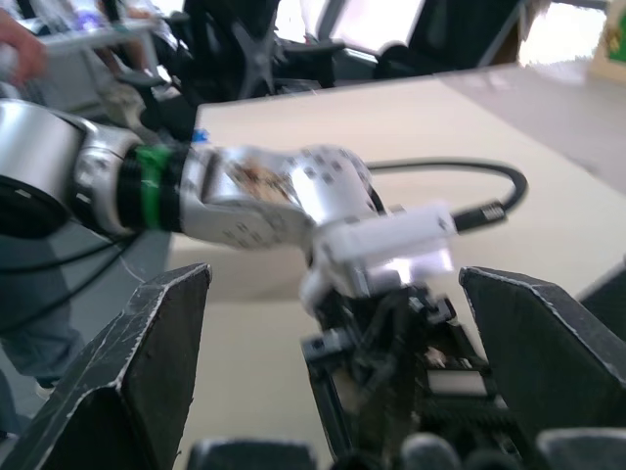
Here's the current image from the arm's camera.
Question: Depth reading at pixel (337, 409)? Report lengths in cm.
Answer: 15.9 cm

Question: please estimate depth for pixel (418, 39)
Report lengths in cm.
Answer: 131.8 cm

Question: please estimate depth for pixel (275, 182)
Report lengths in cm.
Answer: 22.9 cm

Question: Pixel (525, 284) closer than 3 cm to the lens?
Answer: no

